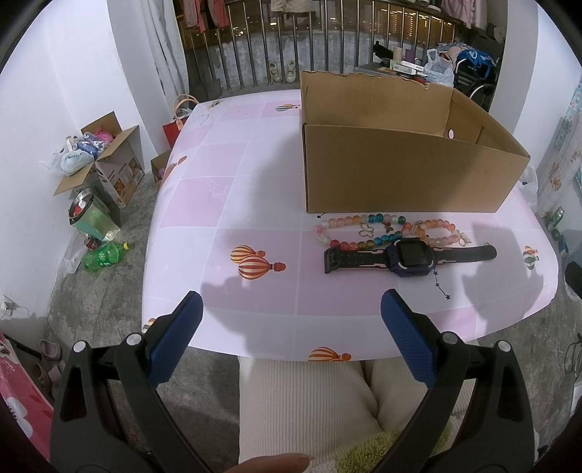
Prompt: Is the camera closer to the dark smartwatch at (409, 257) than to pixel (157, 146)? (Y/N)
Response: Y.

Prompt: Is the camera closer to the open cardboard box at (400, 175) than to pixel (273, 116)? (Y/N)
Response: Y.

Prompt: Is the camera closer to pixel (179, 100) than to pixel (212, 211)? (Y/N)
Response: N.

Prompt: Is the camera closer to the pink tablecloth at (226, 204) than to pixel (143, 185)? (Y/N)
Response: Y.

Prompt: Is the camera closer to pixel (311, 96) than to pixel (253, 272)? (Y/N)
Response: N.

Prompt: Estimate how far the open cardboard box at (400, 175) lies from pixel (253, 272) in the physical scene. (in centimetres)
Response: 17.6

